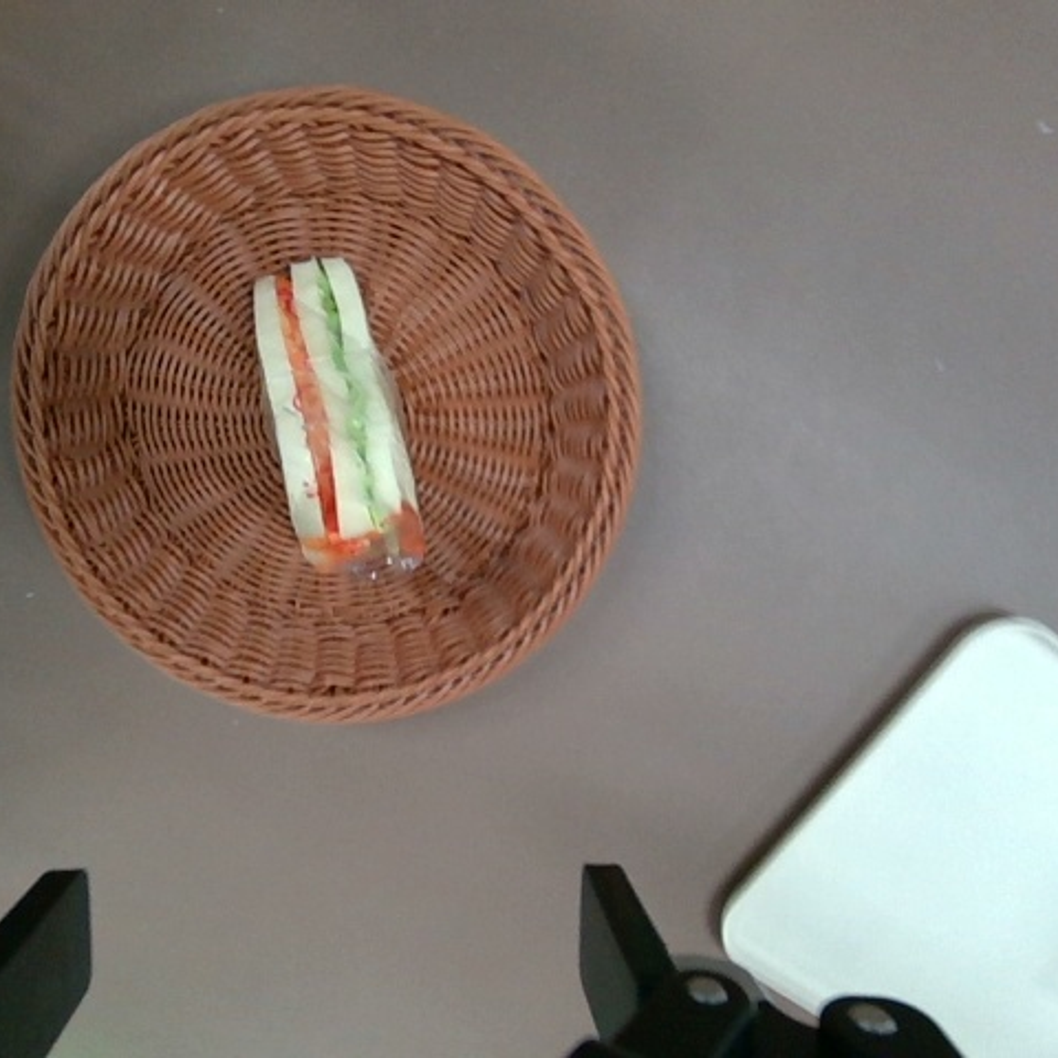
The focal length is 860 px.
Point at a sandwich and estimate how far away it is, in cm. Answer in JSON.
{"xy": [336, 413], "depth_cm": 35.2}
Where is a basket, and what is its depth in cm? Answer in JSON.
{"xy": [117, 285], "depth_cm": 40.5}
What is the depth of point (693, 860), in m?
0.51
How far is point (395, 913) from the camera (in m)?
0.52
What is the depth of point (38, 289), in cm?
37.9
